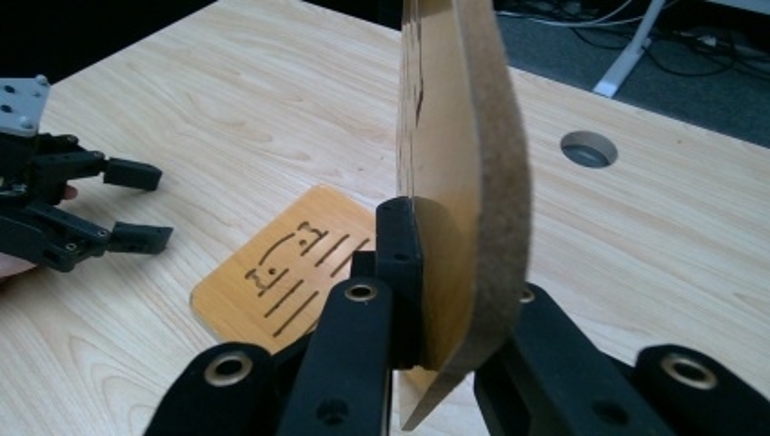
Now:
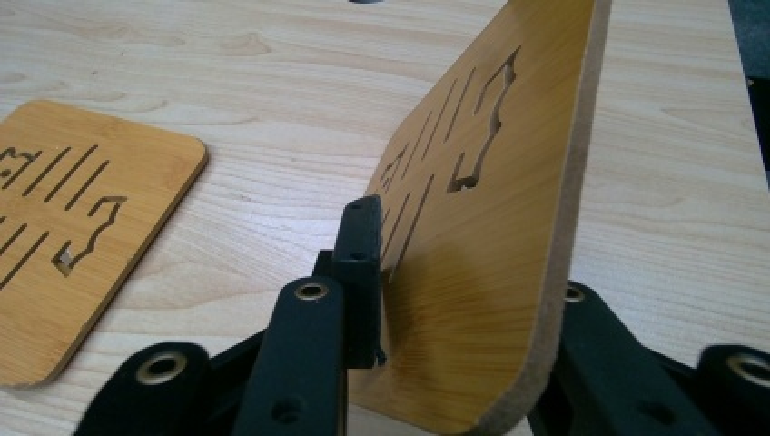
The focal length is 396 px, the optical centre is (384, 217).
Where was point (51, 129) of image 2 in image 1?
[335, 215]
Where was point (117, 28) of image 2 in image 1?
[378, 133]
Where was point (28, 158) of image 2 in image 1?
[318, 235]
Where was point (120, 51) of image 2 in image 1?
[380, 155]
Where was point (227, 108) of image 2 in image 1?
hidden
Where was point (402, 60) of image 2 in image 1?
[617, 233]
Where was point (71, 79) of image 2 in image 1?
[343, 169]
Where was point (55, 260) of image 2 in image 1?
hidden
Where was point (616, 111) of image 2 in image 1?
out of view
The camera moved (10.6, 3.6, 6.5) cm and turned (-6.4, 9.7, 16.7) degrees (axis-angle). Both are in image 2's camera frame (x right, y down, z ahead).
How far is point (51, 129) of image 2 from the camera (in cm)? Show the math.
Same point in image 1: (335, 215)
Lens distortion: small
With the camera's turn undone = (335, 215) rotated by (6.4, -9.7, -16.7) degrees = (260, 195)
Shift in x = 260 - 51 = 209 px
Pixels from centre = 260 - 384 = -124 px
Depth = (focal length × move right - pixels from centre × move ahead) / shift = (396 × 10.6 - (-124) × 6.5) / 209 = (4197.6 - (-806)) / 209 = 5003.6 / 209 = 23.9 cm
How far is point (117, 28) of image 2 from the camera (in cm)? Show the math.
Same point in image 1: (378, 133)
Lens distortion: small
With the camera's turn undone = (378, 133) rotated by (6.4, -9.7, -16.7) degrees = (278, 99)
Shift in x = 278 - 117 = 161 px
Pixels from centre = 278 - 384 = -106 px
Depth = (focal length × move right - pixels from centre × move ahead) / shift = (396 × 10.6 - (-106) × 6.5) / 161 = (4197.6 - (-689)) / 161 = 4886.6 / 161 = 30.4 cm
